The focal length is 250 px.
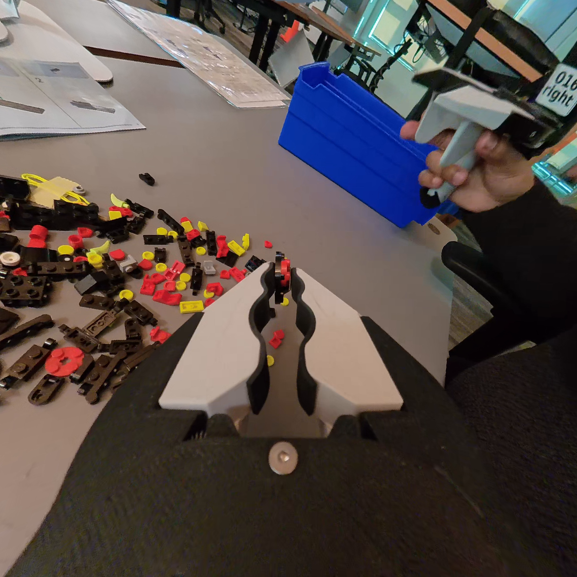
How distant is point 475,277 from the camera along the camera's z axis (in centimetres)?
37.5

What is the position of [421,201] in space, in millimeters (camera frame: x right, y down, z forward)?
(177, -115, 329)

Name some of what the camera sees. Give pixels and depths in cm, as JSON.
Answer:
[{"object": "printed sheet", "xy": [203, 57], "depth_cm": 48.2}, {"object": "bin", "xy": [353, 146], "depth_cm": 37.7}, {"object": "open instruction booklet", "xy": [54, 101], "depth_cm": 23.5}, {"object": "table", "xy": [216, 174], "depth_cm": 29.2}]

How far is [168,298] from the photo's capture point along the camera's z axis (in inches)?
7.01

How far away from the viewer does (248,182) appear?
12.29 inches

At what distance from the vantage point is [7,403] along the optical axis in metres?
0.116

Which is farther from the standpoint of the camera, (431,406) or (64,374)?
(64,374)

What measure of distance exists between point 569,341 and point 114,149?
461mm

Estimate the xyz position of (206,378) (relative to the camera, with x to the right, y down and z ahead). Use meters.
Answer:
(-0.024, 0.026, 0.070)

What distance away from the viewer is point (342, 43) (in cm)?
346.3

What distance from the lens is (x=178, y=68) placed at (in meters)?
0.406

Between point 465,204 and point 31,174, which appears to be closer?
point 31,174

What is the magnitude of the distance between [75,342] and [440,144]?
376 mm

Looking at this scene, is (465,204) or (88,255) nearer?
(88,255)

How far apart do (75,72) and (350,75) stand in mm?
3396

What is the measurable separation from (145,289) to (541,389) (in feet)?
1.041

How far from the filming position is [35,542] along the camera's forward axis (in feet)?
0.138

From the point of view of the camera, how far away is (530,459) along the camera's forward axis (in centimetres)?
16.5
